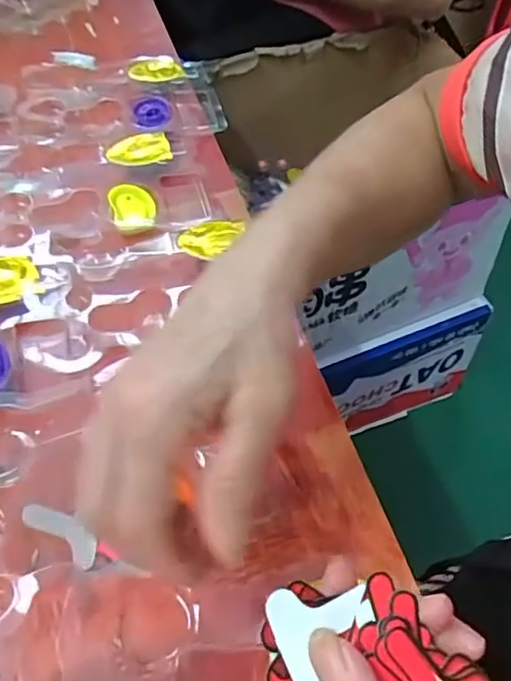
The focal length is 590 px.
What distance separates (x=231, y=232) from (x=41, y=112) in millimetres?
238

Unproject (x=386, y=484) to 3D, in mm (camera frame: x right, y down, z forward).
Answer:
(245, 267, 1086)

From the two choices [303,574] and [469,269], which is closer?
[303,574]

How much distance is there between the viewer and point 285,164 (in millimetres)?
1009

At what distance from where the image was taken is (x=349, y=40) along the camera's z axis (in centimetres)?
93.0

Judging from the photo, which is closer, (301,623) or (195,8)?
(301,623)

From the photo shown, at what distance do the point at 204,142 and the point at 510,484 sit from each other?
34.06 inches

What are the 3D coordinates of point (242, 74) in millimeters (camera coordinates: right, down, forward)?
(-18, -399, 886)

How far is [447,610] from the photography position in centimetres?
22.8

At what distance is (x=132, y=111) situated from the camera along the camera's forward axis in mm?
556

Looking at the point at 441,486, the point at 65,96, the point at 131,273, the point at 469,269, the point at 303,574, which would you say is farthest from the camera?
the point at 441,486

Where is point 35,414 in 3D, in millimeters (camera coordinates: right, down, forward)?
(-129, 44, 362)

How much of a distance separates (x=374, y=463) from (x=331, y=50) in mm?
723

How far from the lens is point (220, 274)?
0.245 m

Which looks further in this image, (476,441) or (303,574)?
(476,441)

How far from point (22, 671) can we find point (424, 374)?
0.878 meters

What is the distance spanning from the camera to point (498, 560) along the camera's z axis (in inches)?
15.01

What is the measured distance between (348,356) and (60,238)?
0.568m

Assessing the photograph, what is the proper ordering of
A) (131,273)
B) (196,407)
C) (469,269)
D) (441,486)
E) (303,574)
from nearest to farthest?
(196,407)
(303,574)
(131,273)
(469,269)
(441,486)

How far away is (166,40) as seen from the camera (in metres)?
0.697

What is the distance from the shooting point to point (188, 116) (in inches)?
21.88

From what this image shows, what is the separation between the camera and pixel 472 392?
1.150m

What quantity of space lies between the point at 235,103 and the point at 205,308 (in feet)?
2.495
